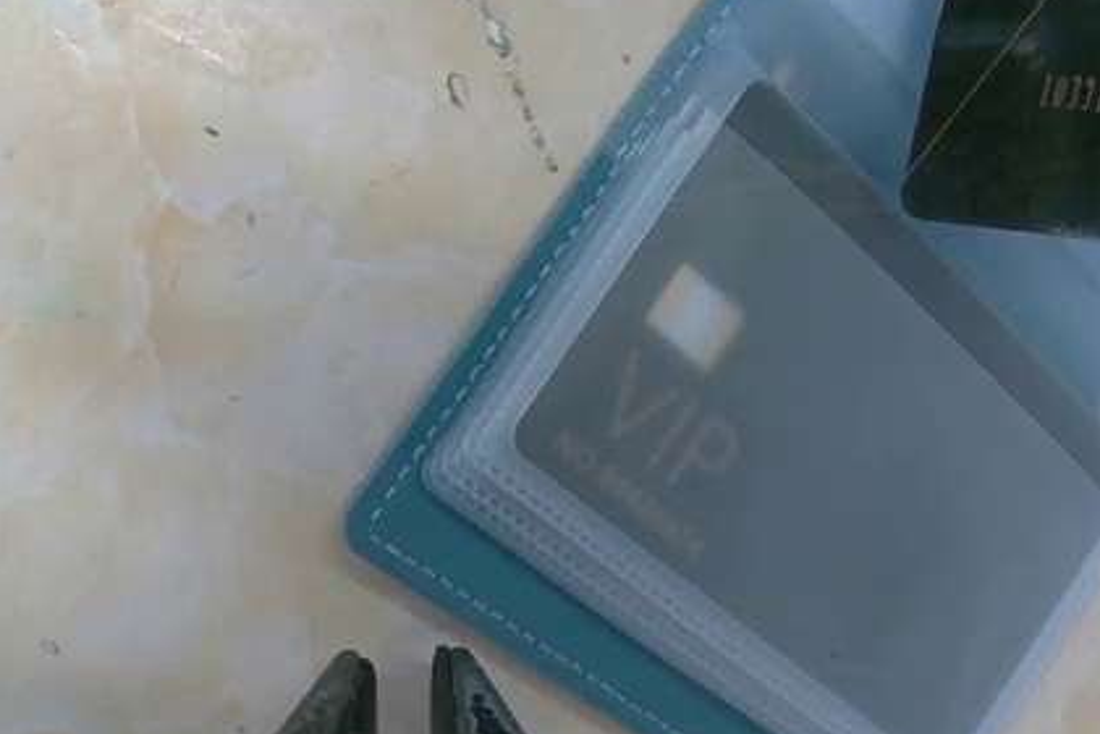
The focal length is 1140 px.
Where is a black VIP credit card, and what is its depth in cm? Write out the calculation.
Location: (797, 418)
Opposite edges: (710, 599), (964, 289)
Size in the image = √((964 − 710)² + (599 − 289)²) = 401 px
True size ≈ 5.2 cm
Distance from the camera = focal length × true size ÷ size in the image = 1140 × 5.2 ÷ 401 = 14.8 cm
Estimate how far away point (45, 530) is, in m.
0.14
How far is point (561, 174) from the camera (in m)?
0.14
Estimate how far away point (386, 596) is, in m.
0.15
